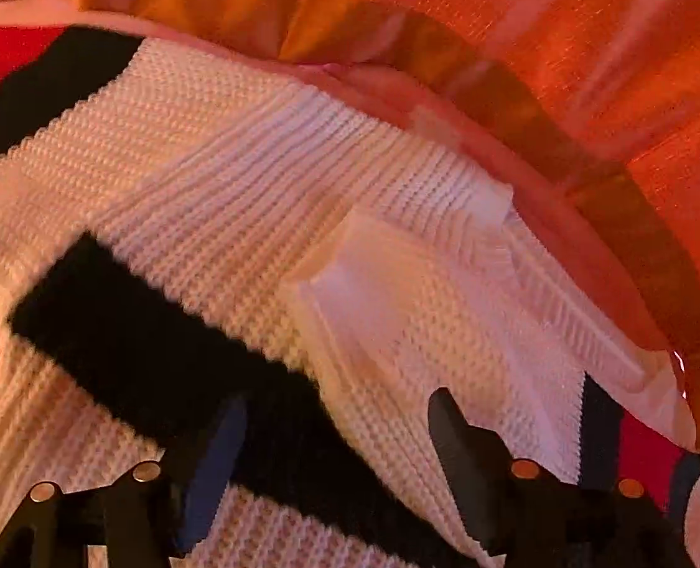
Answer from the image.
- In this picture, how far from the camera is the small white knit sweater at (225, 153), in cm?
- It's roughly 14.4 cm from the lens.
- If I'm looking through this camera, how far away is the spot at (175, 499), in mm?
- About 61 mm from the camera.
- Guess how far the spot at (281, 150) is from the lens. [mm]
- 156 mm.
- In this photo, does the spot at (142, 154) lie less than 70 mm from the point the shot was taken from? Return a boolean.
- False
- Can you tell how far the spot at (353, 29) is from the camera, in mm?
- Close to 205 mm.
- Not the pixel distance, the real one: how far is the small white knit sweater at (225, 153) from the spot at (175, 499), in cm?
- Looks like 12.8 cm.
